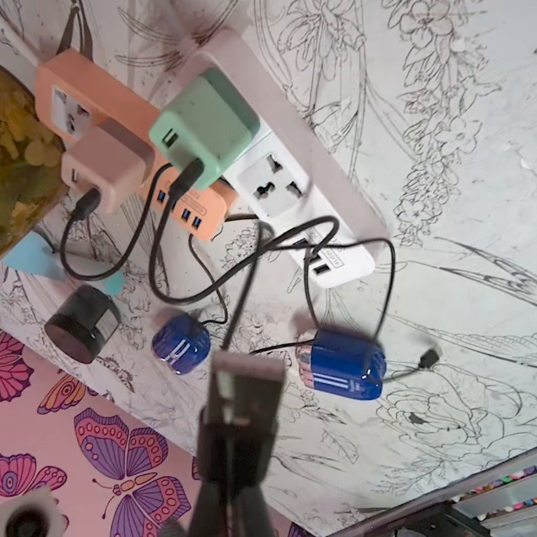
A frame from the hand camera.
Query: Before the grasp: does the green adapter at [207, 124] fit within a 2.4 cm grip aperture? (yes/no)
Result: no
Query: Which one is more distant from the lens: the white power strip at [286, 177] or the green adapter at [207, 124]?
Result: the white power strip
